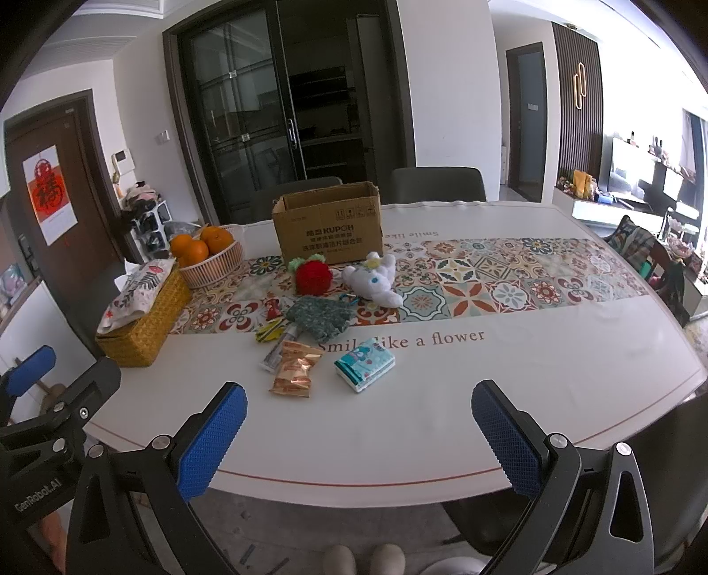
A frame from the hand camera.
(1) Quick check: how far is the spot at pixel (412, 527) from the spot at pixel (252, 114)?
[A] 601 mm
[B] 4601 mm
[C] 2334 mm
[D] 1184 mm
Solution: C
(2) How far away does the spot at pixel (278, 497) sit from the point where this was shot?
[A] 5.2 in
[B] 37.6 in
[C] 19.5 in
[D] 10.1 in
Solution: D
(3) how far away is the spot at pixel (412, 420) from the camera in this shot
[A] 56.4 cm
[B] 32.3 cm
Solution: B
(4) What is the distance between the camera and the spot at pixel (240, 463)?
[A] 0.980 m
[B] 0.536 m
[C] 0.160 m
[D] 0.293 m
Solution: D
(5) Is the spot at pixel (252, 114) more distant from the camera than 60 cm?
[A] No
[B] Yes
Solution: B
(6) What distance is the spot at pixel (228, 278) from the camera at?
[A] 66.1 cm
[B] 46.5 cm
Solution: A
